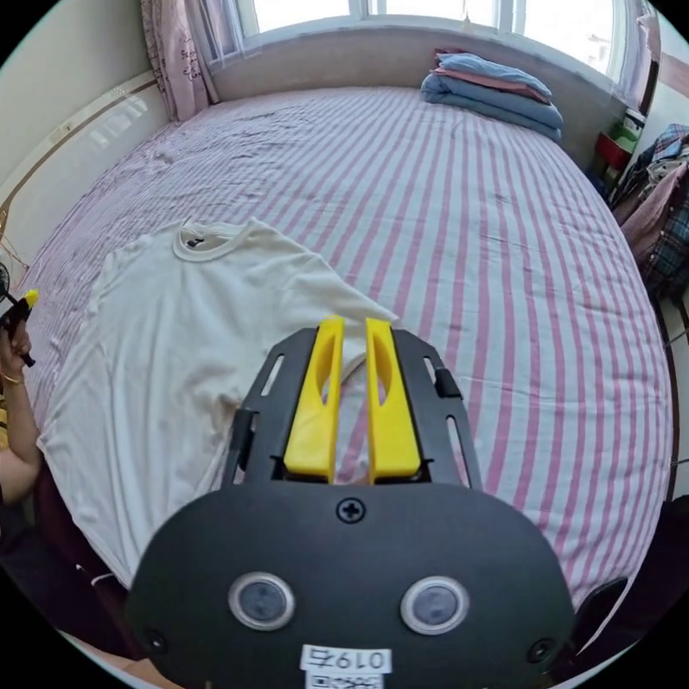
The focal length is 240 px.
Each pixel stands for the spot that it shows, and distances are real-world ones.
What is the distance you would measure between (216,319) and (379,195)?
1.197 feet

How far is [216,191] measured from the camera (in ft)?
1.61

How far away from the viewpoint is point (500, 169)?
42.0cm

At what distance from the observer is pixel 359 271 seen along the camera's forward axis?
13.22 inches

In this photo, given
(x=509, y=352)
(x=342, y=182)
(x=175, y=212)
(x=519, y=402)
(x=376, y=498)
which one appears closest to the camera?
(x=376, y=498)

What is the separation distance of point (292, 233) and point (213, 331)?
8.31 inches

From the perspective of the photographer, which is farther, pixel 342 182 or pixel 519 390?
pixel 342 182

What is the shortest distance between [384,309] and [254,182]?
473 mm

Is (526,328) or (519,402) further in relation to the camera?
(526,328)

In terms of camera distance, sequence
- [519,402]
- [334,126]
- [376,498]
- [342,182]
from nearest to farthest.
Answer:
[376,498] < [519,402] < [342,182] < [334,126]

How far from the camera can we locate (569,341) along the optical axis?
24.8 cm

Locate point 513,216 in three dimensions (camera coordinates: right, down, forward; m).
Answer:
(0.326, -0.238, 0.356)

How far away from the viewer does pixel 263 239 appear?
0.37 meters

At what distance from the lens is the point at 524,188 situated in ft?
1.27

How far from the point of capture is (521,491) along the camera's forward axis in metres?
0.19

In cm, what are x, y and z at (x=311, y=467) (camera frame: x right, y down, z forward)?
(-0.9, 3.4, 6.2)

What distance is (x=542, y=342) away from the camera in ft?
0.84

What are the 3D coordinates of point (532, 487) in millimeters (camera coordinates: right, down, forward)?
(201, 160, 191)

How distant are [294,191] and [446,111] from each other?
2.430ft

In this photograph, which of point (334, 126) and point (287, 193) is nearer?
point (287, 193)

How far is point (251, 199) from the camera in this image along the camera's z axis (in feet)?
1.48

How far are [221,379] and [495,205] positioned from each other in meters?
0.56

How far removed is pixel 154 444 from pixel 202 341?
16.7 centimetres
